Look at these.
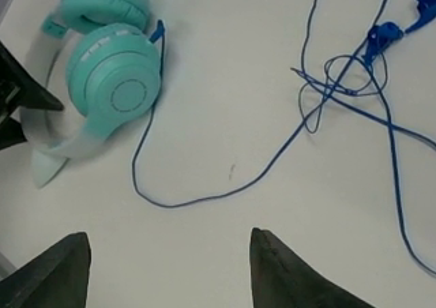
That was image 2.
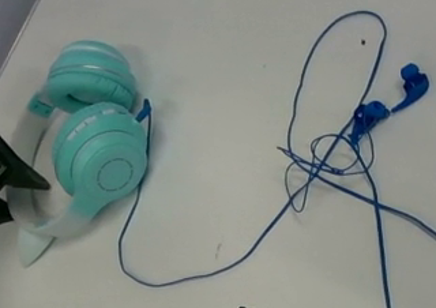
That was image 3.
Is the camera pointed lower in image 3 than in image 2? No
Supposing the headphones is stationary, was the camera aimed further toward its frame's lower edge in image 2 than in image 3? Yes
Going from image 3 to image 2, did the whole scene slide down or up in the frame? Up
